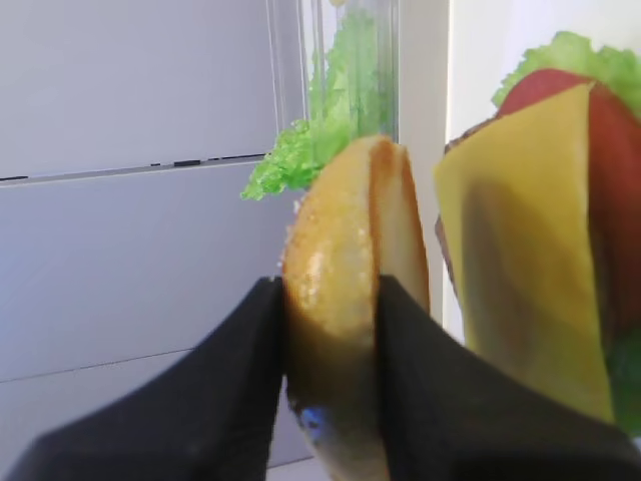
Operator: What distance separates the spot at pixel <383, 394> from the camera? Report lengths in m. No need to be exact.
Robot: 0.10 m, roughly.
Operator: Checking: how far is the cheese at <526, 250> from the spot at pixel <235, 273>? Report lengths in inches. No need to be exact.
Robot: The distance is about 33 in.
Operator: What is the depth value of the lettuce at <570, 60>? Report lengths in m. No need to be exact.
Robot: Roughly 0.14 m.
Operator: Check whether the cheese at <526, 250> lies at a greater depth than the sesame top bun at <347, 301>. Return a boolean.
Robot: true
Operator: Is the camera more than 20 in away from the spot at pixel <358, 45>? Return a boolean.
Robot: false
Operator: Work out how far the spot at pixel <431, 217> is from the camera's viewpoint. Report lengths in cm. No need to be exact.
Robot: Its depth is about 28 cm.
